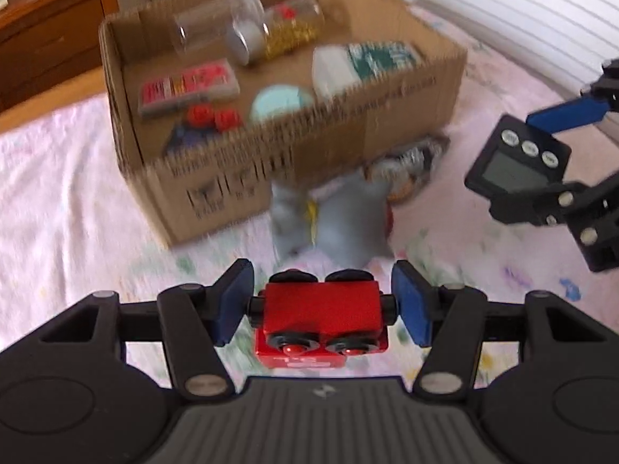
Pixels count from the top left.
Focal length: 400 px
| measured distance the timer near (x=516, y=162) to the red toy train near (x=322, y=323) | 15 centimeters |
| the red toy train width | 4 centimeters |
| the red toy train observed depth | 12 centimeters |
